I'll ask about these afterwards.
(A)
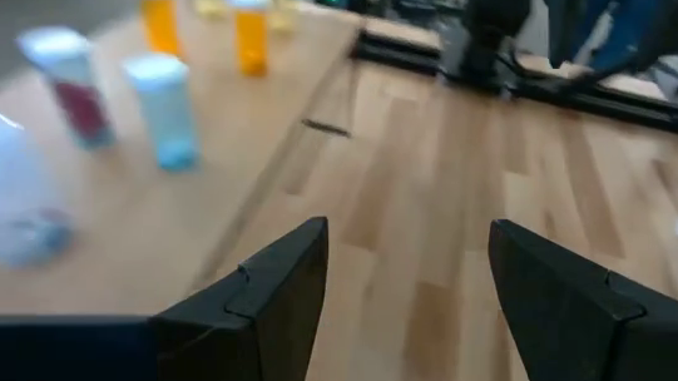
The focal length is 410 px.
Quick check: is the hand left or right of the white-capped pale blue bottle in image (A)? right
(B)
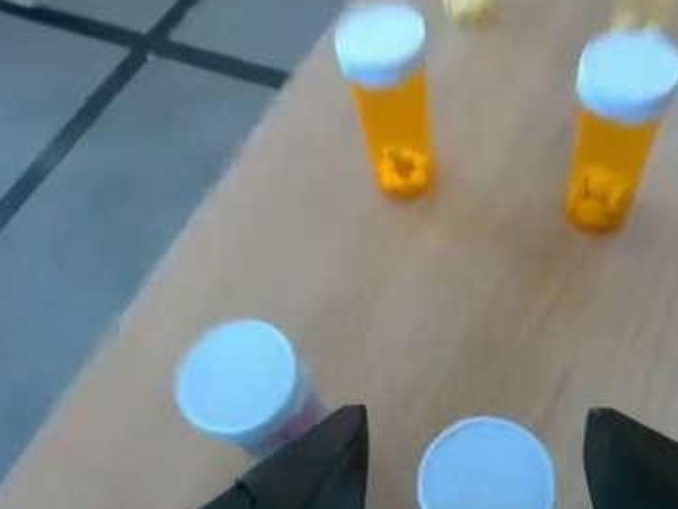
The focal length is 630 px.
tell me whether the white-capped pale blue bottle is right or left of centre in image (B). right
